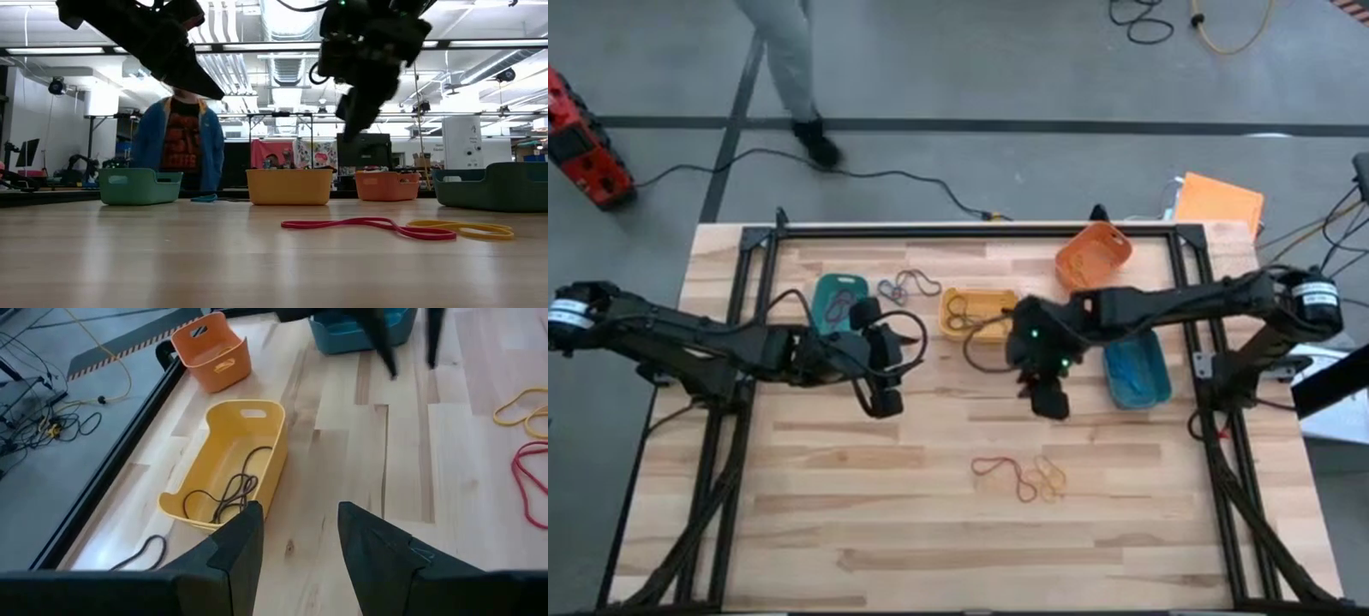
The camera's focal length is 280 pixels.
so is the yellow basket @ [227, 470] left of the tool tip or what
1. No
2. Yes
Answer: 2. Yes
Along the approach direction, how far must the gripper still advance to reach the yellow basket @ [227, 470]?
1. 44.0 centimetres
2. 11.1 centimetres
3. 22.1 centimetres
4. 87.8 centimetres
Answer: 3. 22.1 centimetres
